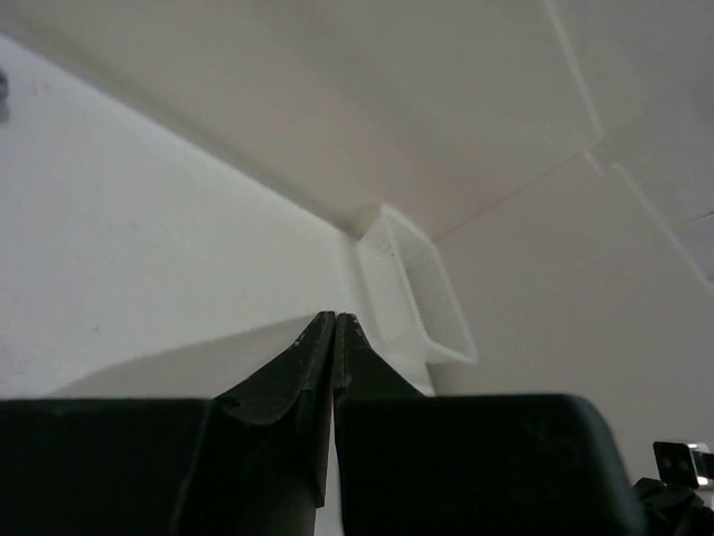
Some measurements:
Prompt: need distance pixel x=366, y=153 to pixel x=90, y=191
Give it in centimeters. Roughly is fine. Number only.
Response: 49

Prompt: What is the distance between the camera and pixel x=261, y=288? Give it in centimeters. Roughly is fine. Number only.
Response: 66

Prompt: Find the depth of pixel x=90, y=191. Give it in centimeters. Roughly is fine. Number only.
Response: 50

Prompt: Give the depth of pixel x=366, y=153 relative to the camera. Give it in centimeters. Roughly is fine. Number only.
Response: 84

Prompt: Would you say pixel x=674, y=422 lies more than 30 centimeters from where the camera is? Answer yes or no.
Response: Yes.

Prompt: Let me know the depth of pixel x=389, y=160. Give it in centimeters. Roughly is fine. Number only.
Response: 87

